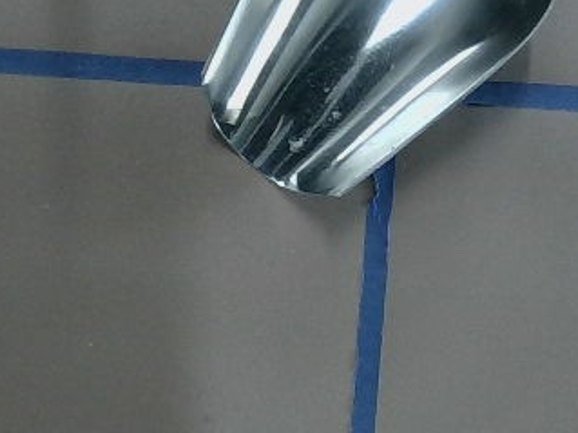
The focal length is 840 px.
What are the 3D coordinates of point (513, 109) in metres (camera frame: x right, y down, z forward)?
(0.089, -0.042, 0.336)

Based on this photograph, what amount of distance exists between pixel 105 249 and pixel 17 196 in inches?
1.63

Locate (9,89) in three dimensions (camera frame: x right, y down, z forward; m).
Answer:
(-0.111, -0.051, 0.336)

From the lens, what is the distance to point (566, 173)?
1.104 ft

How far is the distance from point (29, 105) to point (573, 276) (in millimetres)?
229

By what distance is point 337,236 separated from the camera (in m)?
0.338

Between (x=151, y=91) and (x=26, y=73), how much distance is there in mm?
50

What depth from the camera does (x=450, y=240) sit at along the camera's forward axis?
1.108 feet

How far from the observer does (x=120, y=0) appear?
1.097 ft

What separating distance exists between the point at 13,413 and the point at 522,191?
0.226 m

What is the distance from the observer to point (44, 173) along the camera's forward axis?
33.7cm

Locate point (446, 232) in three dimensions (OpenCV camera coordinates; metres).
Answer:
(0.063, 0.007, 0.337)

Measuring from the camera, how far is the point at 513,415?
13.39 inches

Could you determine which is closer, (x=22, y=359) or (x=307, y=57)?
(x=307, y=57)

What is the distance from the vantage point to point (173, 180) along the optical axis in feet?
1.105

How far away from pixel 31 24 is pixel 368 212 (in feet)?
0.505

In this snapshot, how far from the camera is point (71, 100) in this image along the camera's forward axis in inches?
13.22

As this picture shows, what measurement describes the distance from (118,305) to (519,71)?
18.6 cm

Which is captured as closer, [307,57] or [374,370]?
[307,57]

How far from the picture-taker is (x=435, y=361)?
339 mm
